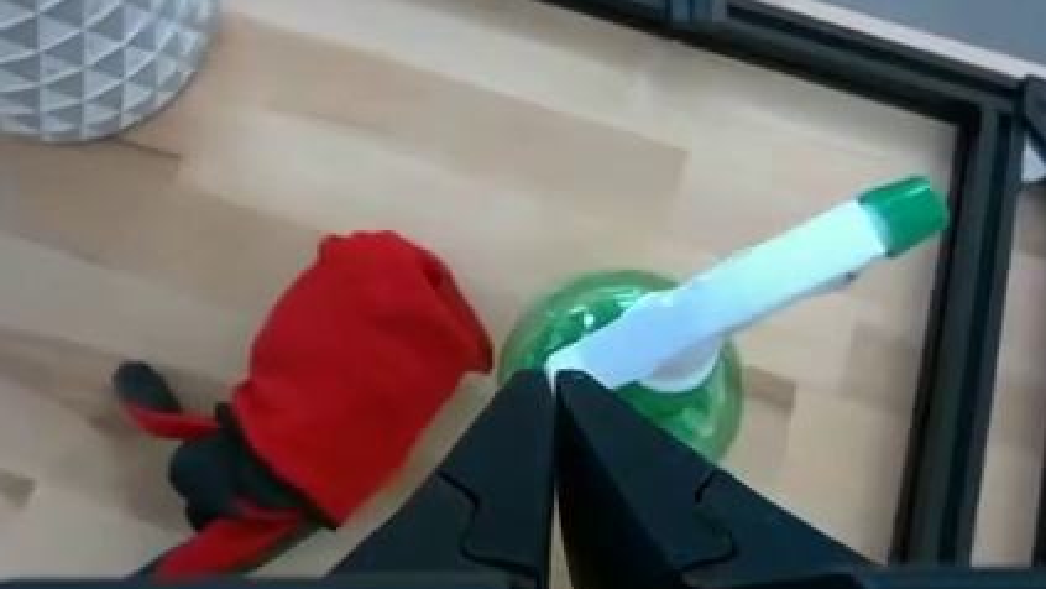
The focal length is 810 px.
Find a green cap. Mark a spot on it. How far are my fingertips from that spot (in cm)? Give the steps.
Where the fingertips would meet: pixel (568, 409), depth ≈ 10.9 cm
Green cap: pixel (908, 209), depth ≈ 17.3 cm
Ahead = object depth - fingertip depth = 17.3 - 10.9 = 6.4 cm
Right of the fingertips ≈ 8.0 cm
Down from the fingertips ≈ -3.2 cm
Total distance = sqrt(ahead^2 + right^2 + down^2) = sqrt(6.4^2 + 8.0^2 + (-3.2)^2) = 10.7 cm
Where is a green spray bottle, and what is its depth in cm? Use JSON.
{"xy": [629, 327], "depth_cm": 18.7}
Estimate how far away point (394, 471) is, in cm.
29.4
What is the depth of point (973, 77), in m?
0.350
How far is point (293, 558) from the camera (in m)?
0.303
